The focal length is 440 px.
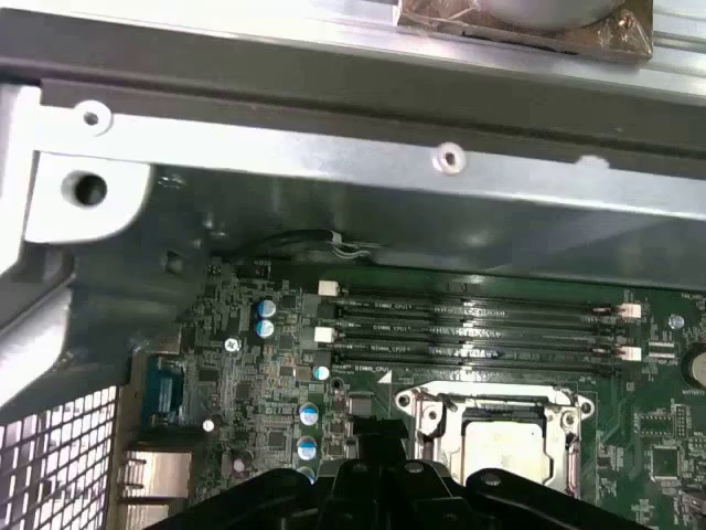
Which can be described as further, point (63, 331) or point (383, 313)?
point (383, 313)

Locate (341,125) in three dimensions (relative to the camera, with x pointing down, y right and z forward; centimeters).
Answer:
(-2.1, -0.2, 6.3)

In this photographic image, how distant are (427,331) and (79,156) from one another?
0.587 ft

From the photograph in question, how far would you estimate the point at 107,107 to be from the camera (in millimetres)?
59

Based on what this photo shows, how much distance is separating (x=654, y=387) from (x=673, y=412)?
17mm

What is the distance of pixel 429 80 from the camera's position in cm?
6.4

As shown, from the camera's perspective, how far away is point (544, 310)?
0.730 feet

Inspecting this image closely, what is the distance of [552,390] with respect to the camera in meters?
0.218

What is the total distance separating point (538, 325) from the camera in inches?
8.71

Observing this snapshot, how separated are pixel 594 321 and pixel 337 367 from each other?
13.4cm

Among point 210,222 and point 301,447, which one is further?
point 301,447

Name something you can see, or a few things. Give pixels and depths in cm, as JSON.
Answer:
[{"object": "cpu", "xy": [503, 453], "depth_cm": 20.7}]

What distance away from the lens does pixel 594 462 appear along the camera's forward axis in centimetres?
22.0

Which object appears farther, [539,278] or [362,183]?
[539,278]

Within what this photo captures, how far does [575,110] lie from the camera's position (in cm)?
6.7

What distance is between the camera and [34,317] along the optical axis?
6.8 centimetres

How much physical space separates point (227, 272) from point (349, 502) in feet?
0.448

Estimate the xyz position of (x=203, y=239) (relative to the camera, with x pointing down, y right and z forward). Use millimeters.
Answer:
(-11, -51, 150)
